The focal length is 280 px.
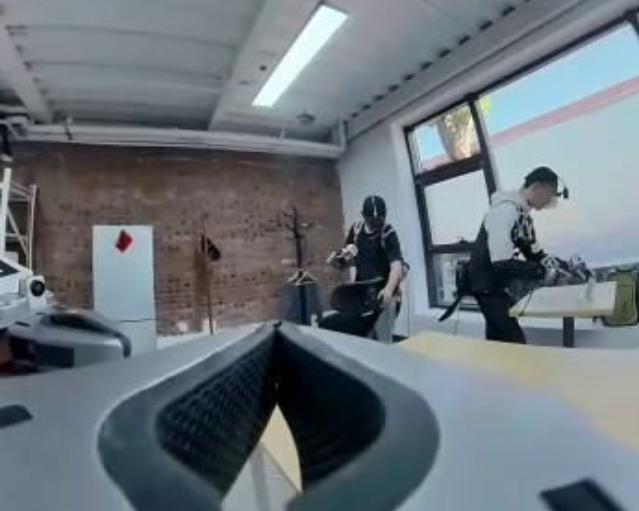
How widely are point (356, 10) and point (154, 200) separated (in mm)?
2824

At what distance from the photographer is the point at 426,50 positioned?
2.264 meters

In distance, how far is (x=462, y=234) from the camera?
3.096m

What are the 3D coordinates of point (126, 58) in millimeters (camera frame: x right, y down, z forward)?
(-1663, -1645, 1682)

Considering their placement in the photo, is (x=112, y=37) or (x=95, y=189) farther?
(x=95, y=189)

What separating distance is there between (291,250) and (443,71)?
2.834 metres

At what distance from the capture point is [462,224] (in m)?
3.072

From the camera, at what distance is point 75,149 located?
2.261 m

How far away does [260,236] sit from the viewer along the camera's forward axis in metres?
3.567

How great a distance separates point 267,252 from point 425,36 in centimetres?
301.7

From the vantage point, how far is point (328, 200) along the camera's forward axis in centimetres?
420.0

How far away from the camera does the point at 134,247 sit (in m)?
2.228

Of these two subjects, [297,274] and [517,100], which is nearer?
[517,100]

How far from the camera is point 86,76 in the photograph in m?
1.746

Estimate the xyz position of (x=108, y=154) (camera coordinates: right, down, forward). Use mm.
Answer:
(-2370, -1034, 2483)

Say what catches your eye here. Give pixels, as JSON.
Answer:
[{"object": "table", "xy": [560, 374]}]

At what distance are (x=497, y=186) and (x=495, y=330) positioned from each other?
1.543 metres

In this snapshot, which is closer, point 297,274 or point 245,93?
point 245,93
